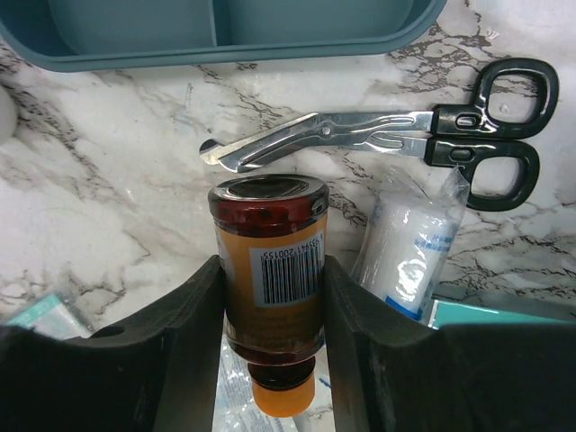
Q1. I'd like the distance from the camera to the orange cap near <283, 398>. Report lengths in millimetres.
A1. Somewhere near 146mm.

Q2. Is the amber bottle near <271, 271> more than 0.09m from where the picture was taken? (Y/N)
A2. Y

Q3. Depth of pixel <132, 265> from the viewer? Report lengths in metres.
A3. 0.179m, roughly.

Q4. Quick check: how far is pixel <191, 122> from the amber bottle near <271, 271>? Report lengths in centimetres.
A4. Approximately 7.8cm.

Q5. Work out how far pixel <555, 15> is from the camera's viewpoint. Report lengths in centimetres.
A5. Its depth is about 13.4cm.

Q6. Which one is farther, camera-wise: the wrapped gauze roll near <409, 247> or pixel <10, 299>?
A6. That's pixel <10, 299>.

